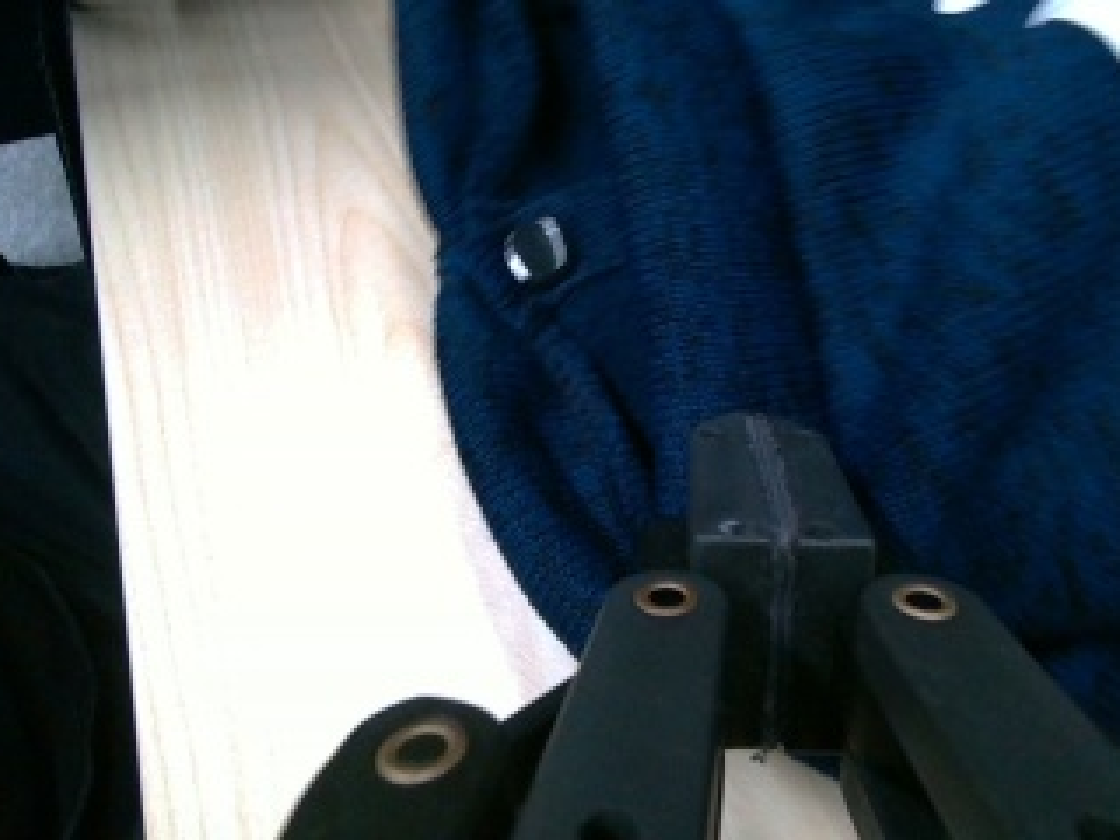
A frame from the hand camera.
How far should the jaws open to grab the small metal snap at <533, 250>? (in inches)
0.6 in.
which is nearer, the small metal snap at <533, 250> or the garment at <1016, 264>
A: the garment B: the small metal snap
A
Distance of the garment at <1016, 264> relative to the small metal snap at <533, 250>?
A: 2.1 in B: 3.9 in
B
